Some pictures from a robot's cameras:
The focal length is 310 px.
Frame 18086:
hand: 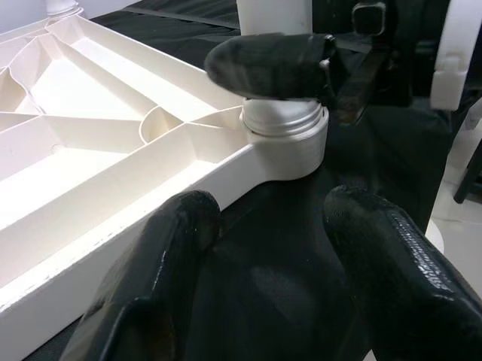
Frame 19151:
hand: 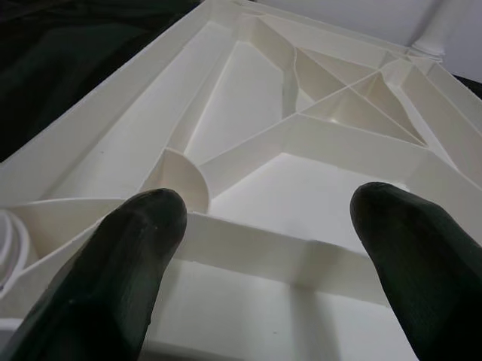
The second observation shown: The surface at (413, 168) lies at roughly 0.204m from the camera.
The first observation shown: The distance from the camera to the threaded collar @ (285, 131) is 0.172m.
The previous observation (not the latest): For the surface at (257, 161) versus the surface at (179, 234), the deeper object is the surface at (257, 161).
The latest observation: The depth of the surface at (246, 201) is 0.157m.
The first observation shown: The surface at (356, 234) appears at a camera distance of 0.077m.
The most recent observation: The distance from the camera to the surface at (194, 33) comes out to 0.304m.
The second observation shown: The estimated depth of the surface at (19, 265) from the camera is 0.083m.
